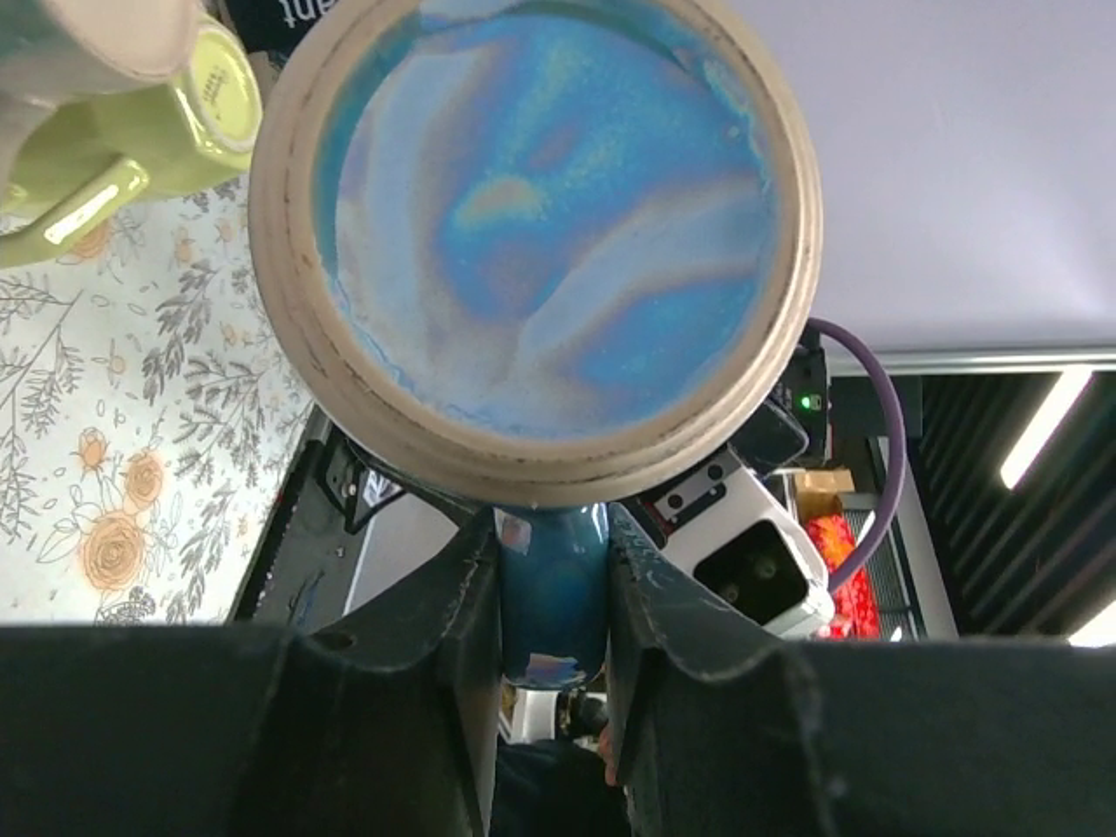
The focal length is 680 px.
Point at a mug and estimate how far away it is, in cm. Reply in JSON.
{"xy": [536, 217], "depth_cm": 9.0}
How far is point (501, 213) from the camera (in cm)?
9.0
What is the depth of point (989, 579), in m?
3.25
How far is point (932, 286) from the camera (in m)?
0.83
